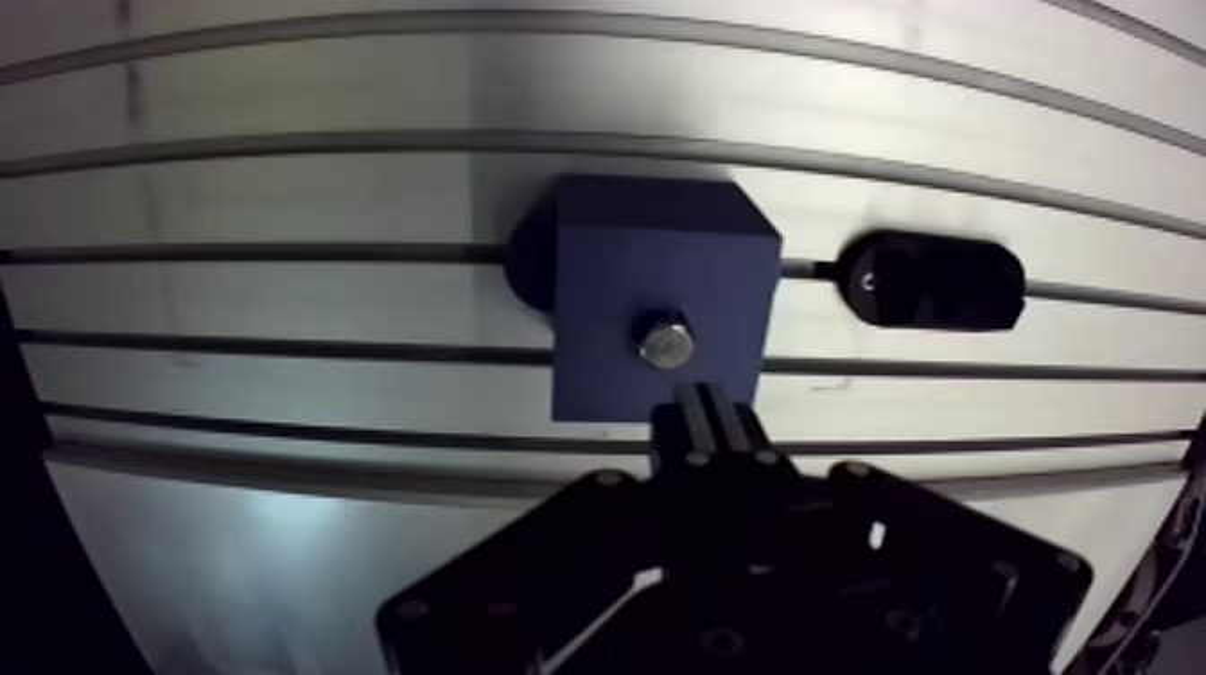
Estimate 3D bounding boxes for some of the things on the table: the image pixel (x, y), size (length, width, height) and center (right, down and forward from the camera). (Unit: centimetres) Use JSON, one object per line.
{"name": "black oval object", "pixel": [885, 277], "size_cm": [9.8, 4.1, 2.9], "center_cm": [15.5, -2.6, 29.2]}

